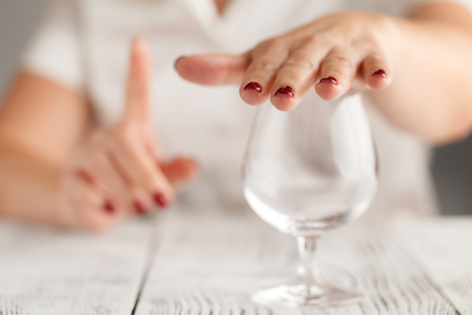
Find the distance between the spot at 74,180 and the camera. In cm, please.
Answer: ~65.8 cm
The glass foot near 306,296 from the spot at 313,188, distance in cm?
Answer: ~6.9 cm
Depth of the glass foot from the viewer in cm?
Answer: ~47.3 cm
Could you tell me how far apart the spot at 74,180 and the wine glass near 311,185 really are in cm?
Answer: ~27.0 cm
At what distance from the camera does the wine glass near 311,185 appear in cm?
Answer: ~46.3 cm
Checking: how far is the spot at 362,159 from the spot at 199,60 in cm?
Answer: ~11.9 cm
